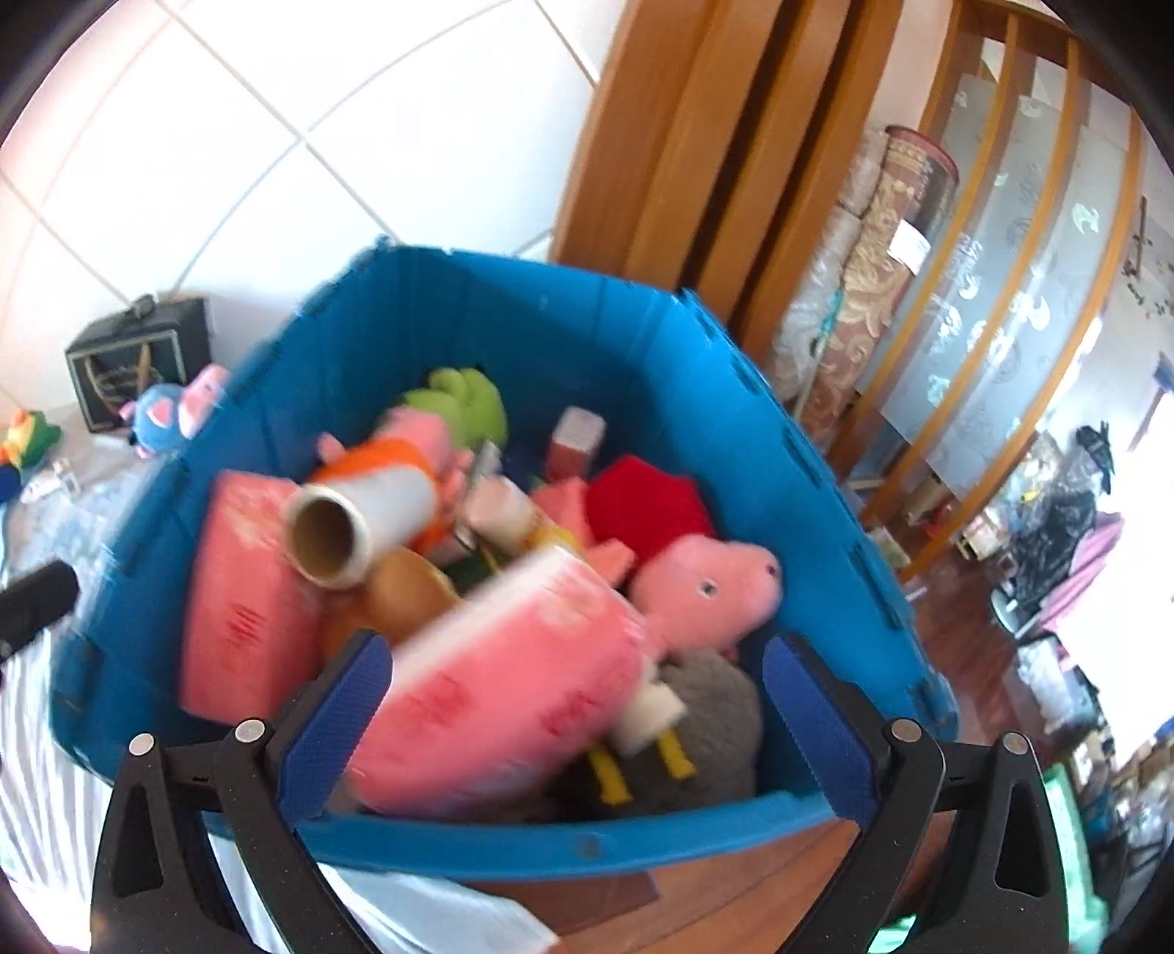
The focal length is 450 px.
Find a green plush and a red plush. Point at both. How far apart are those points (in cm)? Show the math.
Green plush: at (467, 398), depth ≈ 50.9 cm
Red plush: at (637, 505), depth ≈ 36.4 cm
Difference across the image ≈ 21.6 cm
Depth difference = 50.9 - 36.4 = 14.5 cm
Distance = sqrt(difference across the image^2 + depth difference^2) = sqrt(21.6^2 + 14.5^2) = 26.0 cm
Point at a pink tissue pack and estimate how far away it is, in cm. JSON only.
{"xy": [515, 680], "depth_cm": 13.8}
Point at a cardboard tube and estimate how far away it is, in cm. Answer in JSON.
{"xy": [360, 508], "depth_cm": 17.4}
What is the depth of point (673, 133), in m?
0.508
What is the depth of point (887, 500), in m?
1.033
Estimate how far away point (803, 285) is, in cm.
77.3
